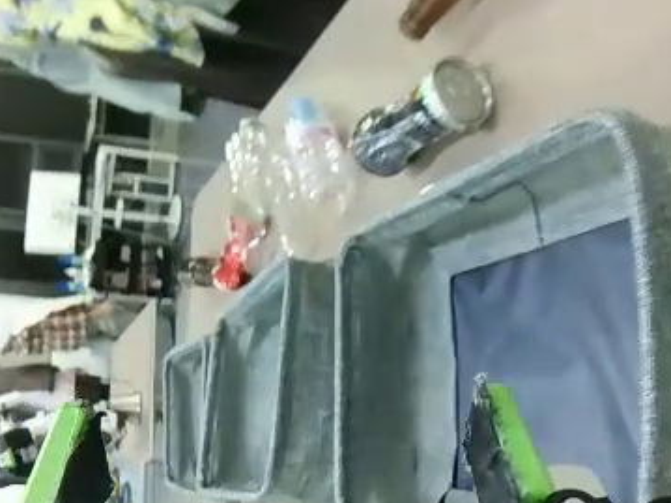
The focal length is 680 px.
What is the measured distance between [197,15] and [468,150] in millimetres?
890

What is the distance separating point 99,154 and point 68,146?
0.32 metres

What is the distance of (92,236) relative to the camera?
5206mm

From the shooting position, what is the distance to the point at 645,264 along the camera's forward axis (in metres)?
0.26

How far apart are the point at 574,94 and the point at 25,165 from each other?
5243 mm

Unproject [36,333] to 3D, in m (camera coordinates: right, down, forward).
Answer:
(-2.188, 0.612, 4.641)

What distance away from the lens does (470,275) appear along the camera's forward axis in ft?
1.61

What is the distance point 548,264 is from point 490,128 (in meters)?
0.13

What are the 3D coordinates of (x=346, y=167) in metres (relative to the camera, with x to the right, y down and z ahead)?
(0.012, -0.088, 0.713)

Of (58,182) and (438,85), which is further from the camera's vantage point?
(58,182)

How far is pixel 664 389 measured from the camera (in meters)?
0.25

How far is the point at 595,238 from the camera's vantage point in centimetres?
38.3

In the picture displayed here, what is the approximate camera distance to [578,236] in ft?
1.29

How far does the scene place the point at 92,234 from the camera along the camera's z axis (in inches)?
204.98

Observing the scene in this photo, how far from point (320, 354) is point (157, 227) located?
16.819 ft

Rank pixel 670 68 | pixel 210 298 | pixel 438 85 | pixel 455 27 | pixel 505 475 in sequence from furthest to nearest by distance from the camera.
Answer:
pixel 210 298, pixel 455 27, pixel 438 85, pixel 670 68, pixel 505 475

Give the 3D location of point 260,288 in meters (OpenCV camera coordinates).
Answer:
(-0.078, 0.039, 0.711)

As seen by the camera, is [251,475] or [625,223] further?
[251,475]

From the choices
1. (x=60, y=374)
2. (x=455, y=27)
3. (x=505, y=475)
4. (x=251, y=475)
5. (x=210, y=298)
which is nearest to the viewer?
(x=505, y=475)

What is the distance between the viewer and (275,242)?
901 millimetres

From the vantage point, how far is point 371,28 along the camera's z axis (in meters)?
0.68

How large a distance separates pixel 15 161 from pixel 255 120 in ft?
14.98

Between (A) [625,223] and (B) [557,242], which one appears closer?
(A) [625,223]
